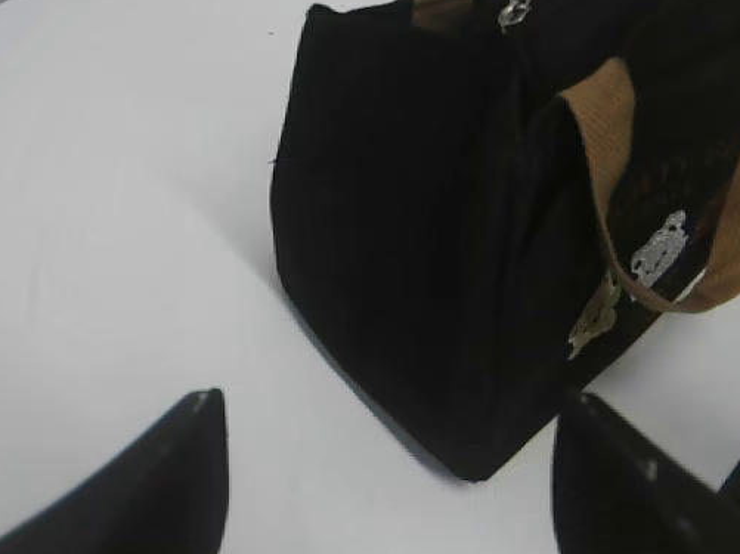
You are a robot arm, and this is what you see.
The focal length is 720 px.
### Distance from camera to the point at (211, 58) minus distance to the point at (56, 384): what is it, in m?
0.104

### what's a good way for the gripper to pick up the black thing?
grab it by the brown strap

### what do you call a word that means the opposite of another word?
an antonym

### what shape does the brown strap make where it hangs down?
it hangs in a curved u-shaped loop.

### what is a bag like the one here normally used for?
it's normally used for carrying things around.

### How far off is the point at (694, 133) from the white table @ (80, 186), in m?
0.287

